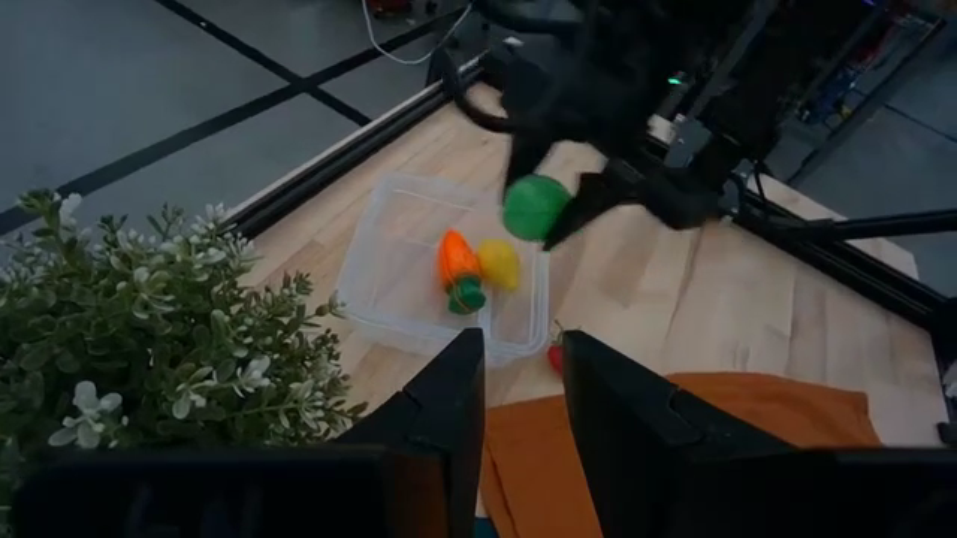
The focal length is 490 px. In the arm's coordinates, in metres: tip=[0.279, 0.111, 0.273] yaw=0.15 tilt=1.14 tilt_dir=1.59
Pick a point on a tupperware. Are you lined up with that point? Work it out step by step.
Tupperware: at (397, 247)
Going straight down, the gripper lands: below the picture
Offset right in the picture ≈ -0.028 m
Offset up in the picture ≈ 0.299 m
Picture right, in the arm's axes = (cos(yaw), sin(yaw)) = (cos(0.15), sin(0.15)) = (0.989, 0.149)
Picture up, in the arm's axes = (-sin(yaw), cos(yaw)) = (-0.149, 0.989)
Move = offset right * picture right + offset up * picture up = -0.028 * (0.989, 0.149) + 0.299 * (-0.149, 0.989) = (-0.072, 0.292) m
Goal = tip + move = (0.279, 0.111) + (-0.072, 0.292) = (0.207, 0.403) m
Length of the move = sqrt((-0.072)^2 + 0.292^2) = 0.301 m
Lined up (within 0.02 m)? 0.301 >= 0.02, so no
